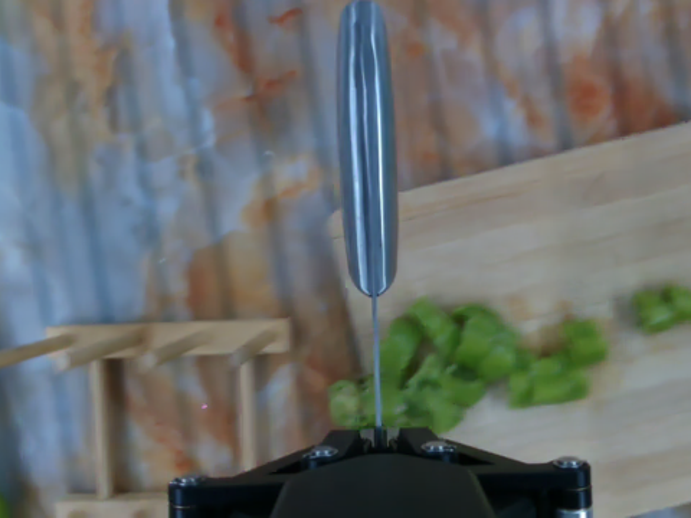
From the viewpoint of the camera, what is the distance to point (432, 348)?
0.403m

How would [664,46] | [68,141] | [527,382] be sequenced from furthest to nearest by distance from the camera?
[68,141], [664,46], [527,382]

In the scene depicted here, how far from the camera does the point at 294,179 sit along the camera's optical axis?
0.441 metres

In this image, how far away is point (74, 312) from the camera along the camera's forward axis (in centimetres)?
45.2

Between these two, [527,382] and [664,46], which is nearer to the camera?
[527,382]

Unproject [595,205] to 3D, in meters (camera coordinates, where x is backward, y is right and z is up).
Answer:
(-0.407, 0.159, 0.034)

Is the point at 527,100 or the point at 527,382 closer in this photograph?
the point at 527,382

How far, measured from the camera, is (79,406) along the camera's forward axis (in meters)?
0.451

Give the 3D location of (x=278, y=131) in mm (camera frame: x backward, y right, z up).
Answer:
(-442, -45, 86)

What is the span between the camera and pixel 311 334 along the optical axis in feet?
1.437

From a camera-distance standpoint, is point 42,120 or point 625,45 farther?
point 42,120

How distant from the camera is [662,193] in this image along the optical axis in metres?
0.403

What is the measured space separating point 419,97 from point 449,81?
23 millimetres

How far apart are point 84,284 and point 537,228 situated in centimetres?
30.4

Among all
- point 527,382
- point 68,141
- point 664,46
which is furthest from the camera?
point 68,141

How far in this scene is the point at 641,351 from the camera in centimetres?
40.5

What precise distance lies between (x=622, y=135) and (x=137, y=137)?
0.324 m

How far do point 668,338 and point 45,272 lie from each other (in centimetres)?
41.3

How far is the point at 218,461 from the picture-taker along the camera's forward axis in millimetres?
442

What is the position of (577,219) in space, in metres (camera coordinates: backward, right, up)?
(-0.408, 0.148, 0.025)

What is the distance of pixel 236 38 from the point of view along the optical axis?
445 millimetres

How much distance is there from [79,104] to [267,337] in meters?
0.203

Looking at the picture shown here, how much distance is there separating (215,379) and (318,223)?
0.412 ft
